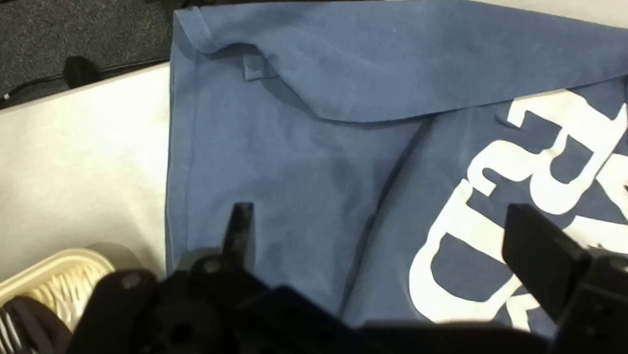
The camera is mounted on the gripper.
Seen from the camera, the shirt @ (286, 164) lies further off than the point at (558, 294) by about 230 millimeters.
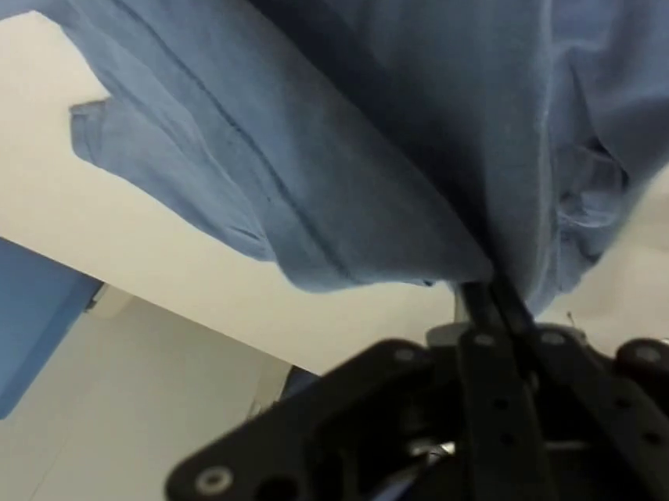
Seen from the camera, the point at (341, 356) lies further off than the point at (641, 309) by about 254 millimeters.
